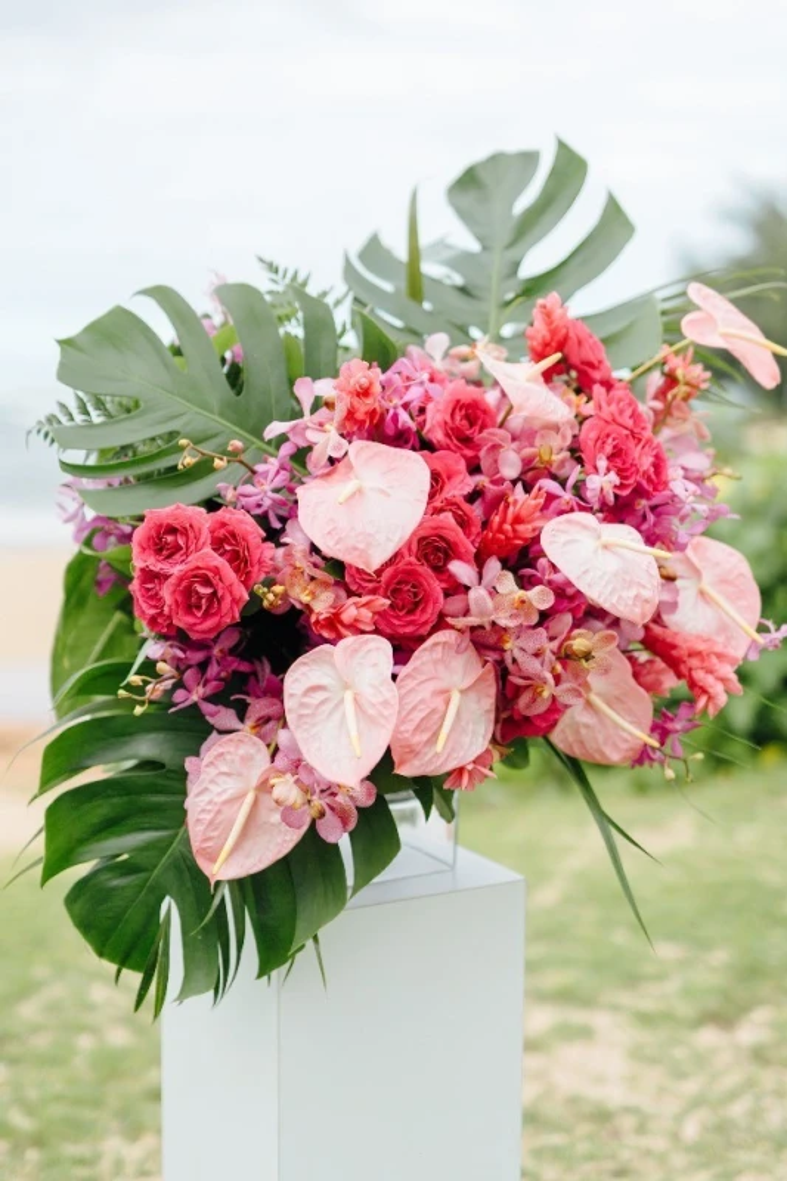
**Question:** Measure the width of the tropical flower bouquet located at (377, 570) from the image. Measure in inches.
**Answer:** That'd be about 28.4 inches.

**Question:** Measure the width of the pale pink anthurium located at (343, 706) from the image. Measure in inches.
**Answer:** That'd be about 3.8 inches.

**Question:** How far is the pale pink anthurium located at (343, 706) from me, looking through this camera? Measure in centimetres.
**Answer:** Roughly 159.0 centimetres from the viewpoint.

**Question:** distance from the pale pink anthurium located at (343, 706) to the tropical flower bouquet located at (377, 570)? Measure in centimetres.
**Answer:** The distance is about 12.8 centimetres.

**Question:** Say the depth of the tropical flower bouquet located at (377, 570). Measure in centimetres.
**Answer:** Around 163.0 centimetres.

